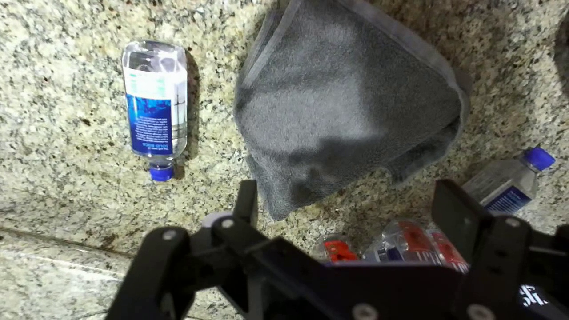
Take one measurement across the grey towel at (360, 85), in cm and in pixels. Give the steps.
True span ≈ 25.1 cm
Edge pixels: (236, 123), (445, 60)
Apparent span = √((445 - 236)² + (123 - 60)²) = 218 px
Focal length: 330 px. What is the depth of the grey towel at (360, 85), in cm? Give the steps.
Depth = focal length × true span / apparent span = 330 × 25.1 / 218 = 38.0 cm
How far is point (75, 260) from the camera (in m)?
0.436
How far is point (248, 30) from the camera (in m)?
0.384
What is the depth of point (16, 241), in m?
0.427
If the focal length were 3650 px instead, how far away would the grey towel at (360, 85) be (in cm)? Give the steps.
Depth = focal length × true span / apparent span = 3650 × 25.1 / 218 = 420.3 cm
